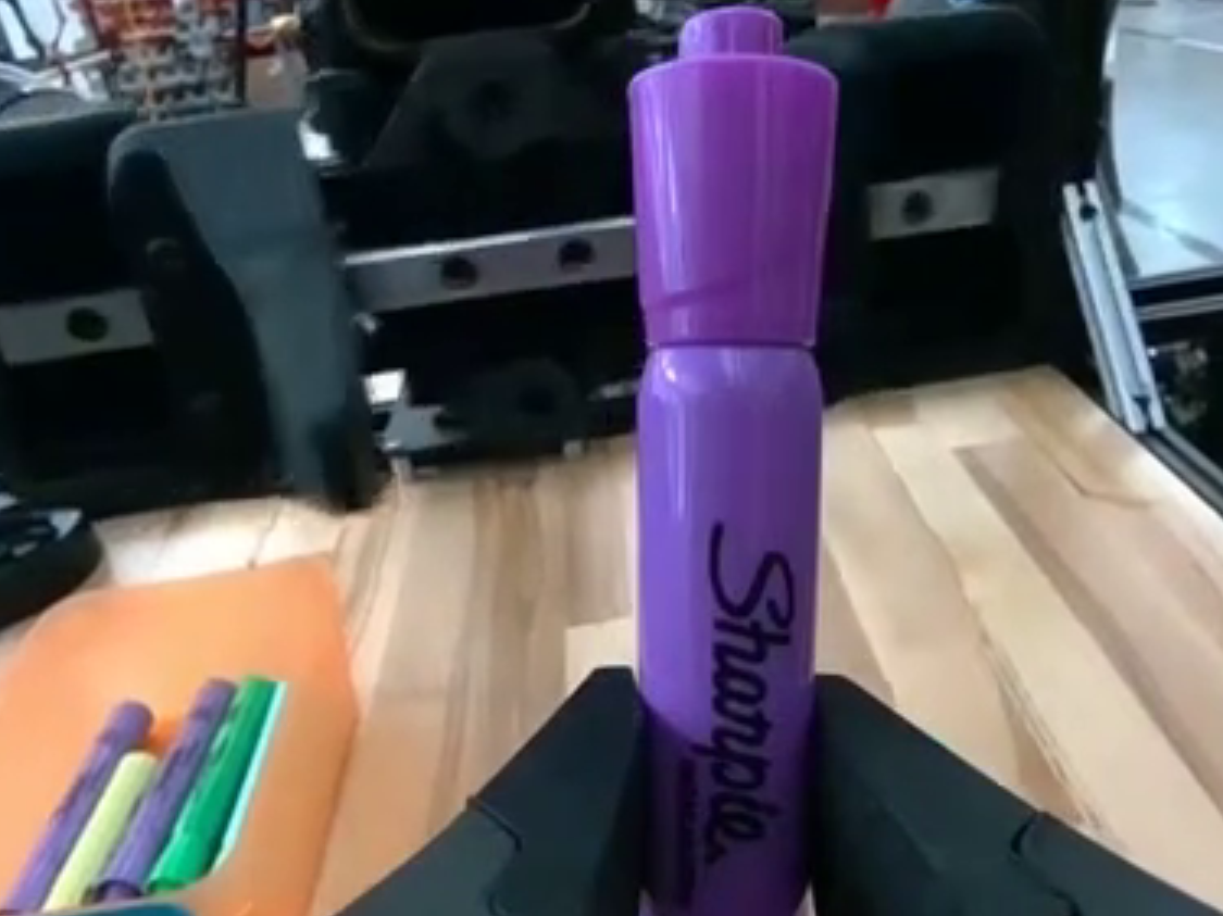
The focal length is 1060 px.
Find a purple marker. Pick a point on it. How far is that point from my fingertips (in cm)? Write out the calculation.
Where the fingertips would meet: pixel (738, 732), depth ≈ 11.0 cm
Purple marker: pixel (728, 604), depth ≈ 8.8 cm
Ahead = object depth - fingertip depth = 8.8 - 11.0 = -2.2 cm
Right of the fingertips ≈ -0.3 cm
Down from the fingertips ≈ -1.4 cm
Straight-line distance = √(ahead² + right² + down²) = √((-2.2)² + (-0.3)² + (-1.4)²) = 2.6 cm
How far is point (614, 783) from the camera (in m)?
0.08
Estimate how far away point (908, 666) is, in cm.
44.1
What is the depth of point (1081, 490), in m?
0.54
